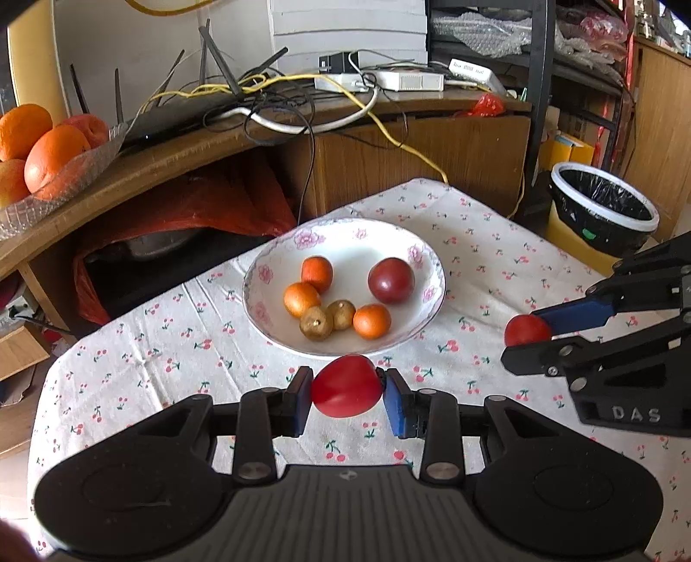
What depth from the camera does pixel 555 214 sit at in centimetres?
53.2

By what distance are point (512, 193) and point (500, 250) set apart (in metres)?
0.320

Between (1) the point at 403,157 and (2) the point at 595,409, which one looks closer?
(2) the point at 595,409

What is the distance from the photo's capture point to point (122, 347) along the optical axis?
26.9 centimetres

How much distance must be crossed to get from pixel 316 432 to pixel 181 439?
16.4cm

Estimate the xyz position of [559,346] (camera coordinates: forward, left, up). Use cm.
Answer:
(12.7, -10.0, -2.2)

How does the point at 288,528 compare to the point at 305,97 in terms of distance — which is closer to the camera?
the point at 288,528

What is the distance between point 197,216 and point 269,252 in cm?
13.2

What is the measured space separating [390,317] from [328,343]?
0.178ft

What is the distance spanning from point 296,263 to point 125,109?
1.719ft

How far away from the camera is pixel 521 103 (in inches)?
18.02

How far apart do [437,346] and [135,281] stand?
40.2cm

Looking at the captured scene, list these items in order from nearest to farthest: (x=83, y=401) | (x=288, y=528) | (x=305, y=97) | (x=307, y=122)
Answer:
1. (x=288, y=528)
2. (x=83, y=401)
3. (x=307, y=122)
4. (x=305, y=97)

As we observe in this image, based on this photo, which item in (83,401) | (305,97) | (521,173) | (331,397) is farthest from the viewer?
(521,173)

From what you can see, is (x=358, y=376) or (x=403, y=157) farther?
(x=403, y=157)

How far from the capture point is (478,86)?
536 mm

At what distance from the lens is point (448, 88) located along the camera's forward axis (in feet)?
1.671

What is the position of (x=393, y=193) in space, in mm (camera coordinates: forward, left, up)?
(428, -65, 148)

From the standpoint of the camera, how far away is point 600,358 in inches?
3.85

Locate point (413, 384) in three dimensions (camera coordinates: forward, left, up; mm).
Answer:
(242, -52, -67)

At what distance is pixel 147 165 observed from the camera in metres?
0.269

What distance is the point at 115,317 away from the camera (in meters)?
0.355

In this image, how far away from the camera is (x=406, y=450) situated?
0.667ft
